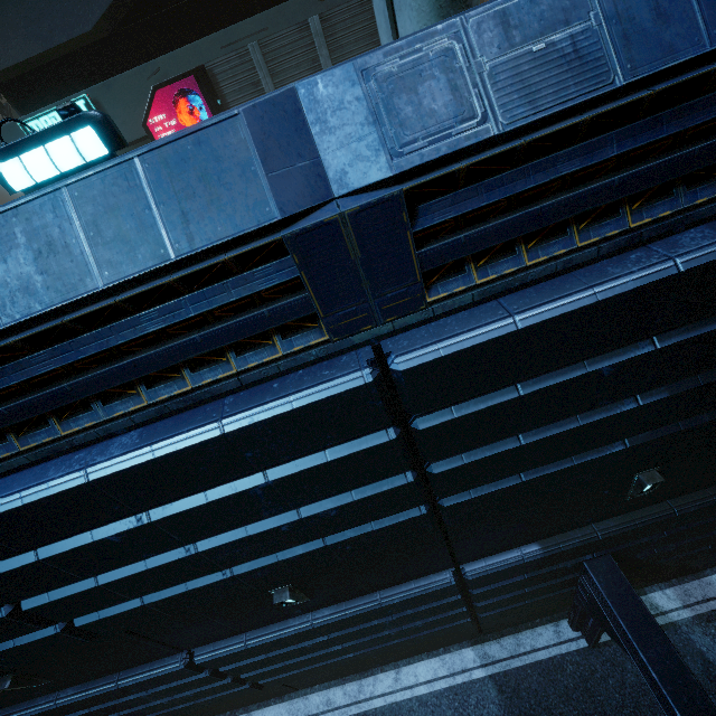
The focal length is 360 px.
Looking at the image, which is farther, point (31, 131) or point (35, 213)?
point (31, 131)

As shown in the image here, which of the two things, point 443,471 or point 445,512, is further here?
point 445,512

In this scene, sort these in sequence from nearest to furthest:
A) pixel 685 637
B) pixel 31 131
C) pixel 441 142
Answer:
1. pixel 441 142
2. pixel 31 131
3. pixel 685 637

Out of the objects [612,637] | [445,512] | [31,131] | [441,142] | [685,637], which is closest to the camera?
[441,142]

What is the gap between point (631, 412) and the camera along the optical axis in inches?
176

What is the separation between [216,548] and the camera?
4.83 meters

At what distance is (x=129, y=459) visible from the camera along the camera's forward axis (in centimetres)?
359

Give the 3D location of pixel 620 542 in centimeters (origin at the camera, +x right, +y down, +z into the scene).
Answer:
(532, 373, 727)

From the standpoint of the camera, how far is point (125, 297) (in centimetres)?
296

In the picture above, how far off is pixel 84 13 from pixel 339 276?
12.7m

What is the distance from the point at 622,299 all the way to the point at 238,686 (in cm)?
1197

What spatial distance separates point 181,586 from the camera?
17.9 feet

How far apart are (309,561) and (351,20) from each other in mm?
13836

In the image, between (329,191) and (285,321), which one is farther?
(285,321)

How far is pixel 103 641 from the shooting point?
6.59 m

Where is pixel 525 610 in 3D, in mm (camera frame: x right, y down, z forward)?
(4300, 6485, 9203)

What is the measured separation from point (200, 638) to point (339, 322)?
7.75 meters

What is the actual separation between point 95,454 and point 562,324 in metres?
4.88

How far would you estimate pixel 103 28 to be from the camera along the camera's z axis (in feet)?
33.4

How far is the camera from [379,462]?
4.24 metres

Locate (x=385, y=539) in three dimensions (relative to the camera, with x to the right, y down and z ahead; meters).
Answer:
(0.42, 2.79, 5.49)

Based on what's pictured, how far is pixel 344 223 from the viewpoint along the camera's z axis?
2896mm

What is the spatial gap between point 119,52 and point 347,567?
1568 centimetres
